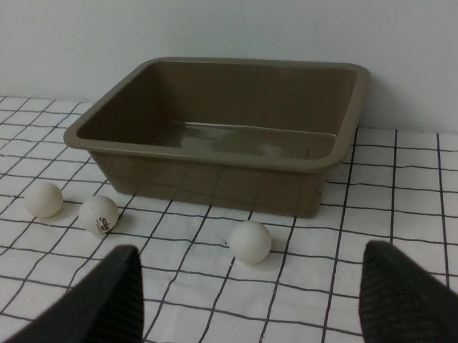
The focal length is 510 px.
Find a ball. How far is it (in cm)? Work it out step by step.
Pixel: (248, 242)
Endpoints: (240, 223), (260, 261)
Size in pixels = √((260 - 240)² + (261 - 223)²) = 43 px
Physical size ≈ 3.8 cm
Distance from the camera = focal length · physical size / size in pixels = 510 · 3.8 / 43 = 45.1 cm
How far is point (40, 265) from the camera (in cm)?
52.0
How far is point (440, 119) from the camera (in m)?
0.631
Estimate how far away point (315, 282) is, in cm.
45.9
